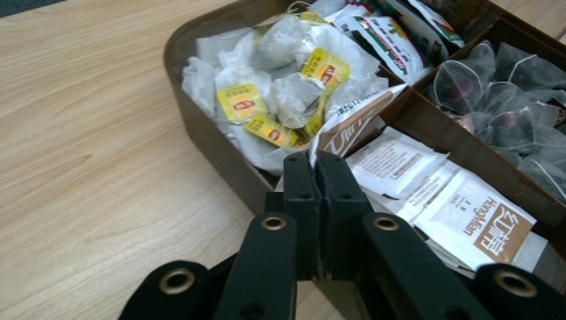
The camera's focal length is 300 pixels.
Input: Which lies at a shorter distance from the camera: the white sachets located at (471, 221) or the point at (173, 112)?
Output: the white sachets located at (471, 221)
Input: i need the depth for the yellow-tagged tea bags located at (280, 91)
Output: around 0.180 metres
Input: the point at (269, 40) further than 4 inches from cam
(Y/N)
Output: Y
